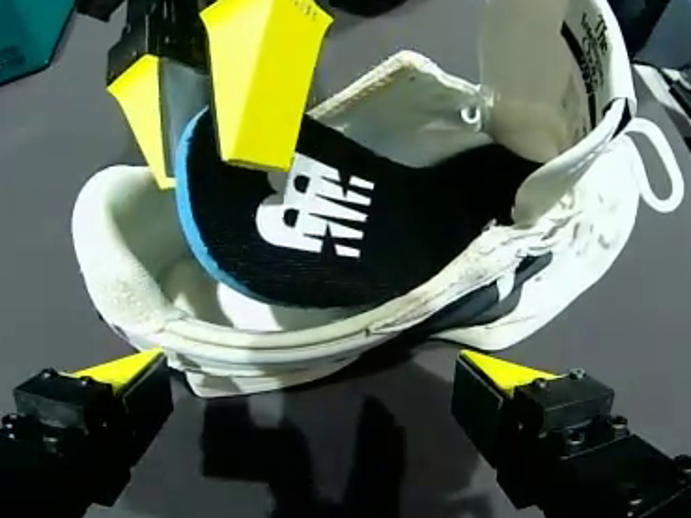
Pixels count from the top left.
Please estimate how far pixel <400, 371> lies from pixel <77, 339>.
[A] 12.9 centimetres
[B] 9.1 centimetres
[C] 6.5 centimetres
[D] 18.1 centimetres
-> D
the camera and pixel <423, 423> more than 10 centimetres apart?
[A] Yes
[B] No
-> A
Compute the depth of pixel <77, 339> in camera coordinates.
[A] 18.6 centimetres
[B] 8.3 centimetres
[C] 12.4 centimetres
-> A
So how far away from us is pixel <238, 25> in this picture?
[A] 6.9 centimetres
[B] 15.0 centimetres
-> A
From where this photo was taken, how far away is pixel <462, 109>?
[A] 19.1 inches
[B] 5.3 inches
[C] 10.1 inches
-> B
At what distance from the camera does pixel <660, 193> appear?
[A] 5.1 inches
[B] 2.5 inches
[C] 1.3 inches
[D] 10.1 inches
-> D
